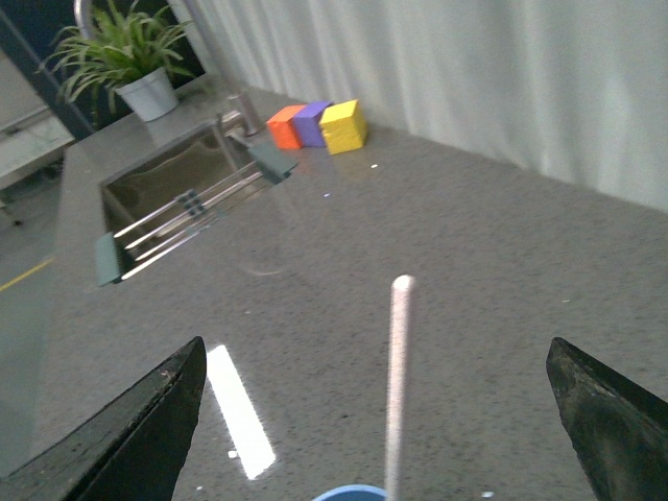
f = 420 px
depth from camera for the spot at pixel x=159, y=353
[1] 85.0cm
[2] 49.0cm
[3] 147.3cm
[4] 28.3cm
2
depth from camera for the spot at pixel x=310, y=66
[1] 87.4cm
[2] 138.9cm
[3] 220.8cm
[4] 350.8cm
1
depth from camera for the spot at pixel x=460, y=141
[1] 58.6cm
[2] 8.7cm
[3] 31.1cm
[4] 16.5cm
1
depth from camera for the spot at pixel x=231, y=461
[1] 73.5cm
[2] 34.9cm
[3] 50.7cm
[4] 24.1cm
2
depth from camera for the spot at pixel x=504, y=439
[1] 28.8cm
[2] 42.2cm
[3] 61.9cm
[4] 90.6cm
1
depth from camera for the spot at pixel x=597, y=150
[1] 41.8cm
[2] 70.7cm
1
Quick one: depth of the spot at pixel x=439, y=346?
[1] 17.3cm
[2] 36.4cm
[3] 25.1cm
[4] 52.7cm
2
